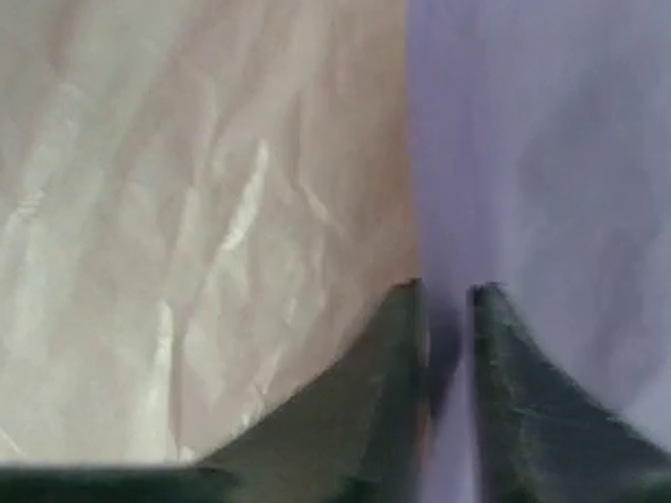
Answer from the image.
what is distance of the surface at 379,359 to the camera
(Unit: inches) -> roughly 4.3 inches
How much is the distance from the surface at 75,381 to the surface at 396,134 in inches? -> roughly 3.1 inches
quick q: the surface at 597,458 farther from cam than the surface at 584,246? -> no
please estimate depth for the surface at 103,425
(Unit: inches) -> roughly 7.6 inches
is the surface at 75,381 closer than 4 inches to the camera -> no
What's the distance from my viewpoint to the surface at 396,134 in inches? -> roughly 7.7 inches
